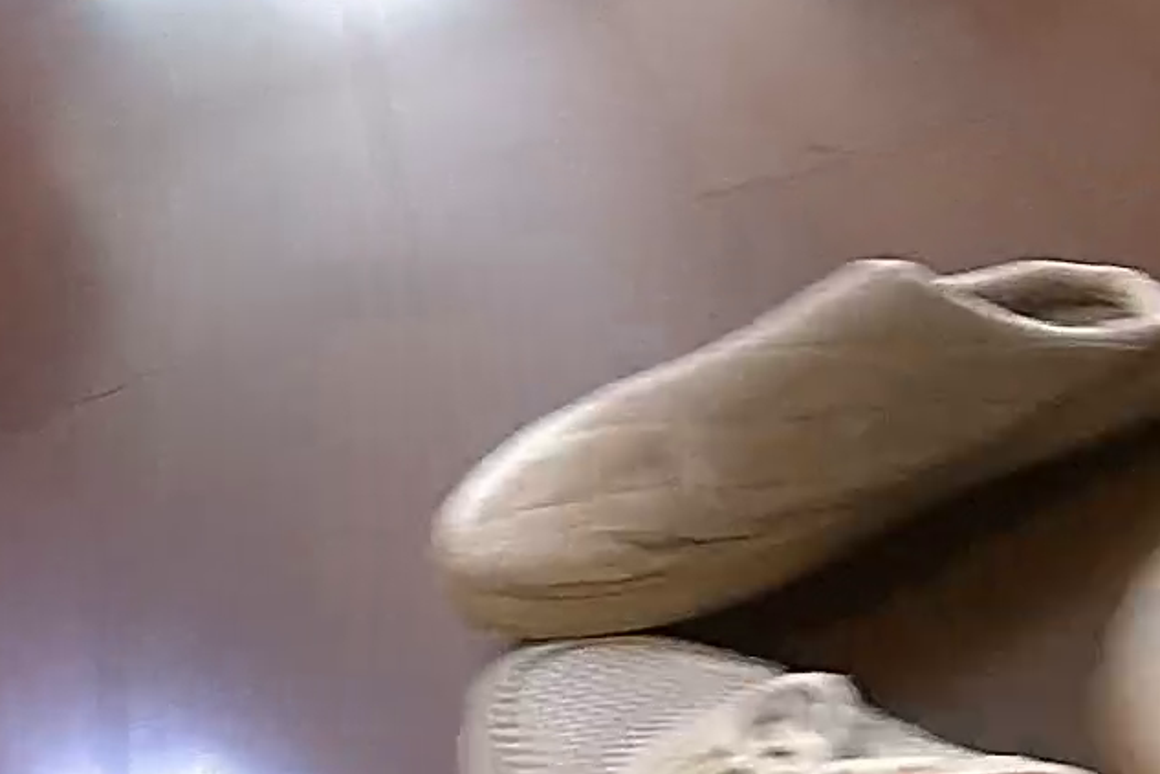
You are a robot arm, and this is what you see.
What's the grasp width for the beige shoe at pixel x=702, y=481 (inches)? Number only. 3.1
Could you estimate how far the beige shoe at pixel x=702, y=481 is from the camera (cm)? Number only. 41.8
